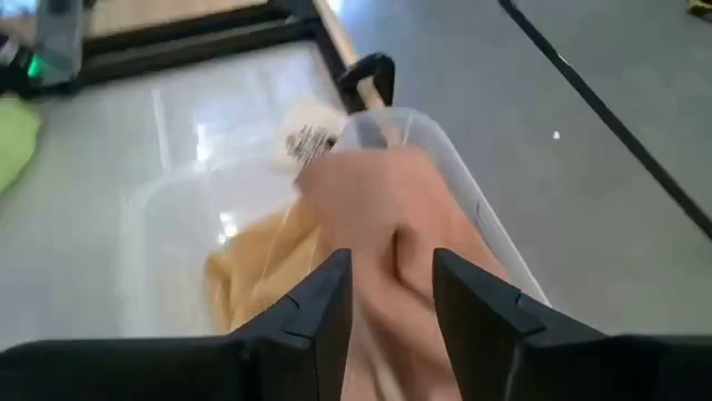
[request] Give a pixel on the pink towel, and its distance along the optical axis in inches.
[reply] column 379, row 212, 8 inches
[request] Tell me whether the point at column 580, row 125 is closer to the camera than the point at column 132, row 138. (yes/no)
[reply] No.
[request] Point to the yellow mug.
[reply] I can't spot any yellow mug.
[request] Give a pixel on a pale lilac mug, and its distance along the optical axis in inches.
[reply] I don't see the pale lilac mug anywhere in the frame.
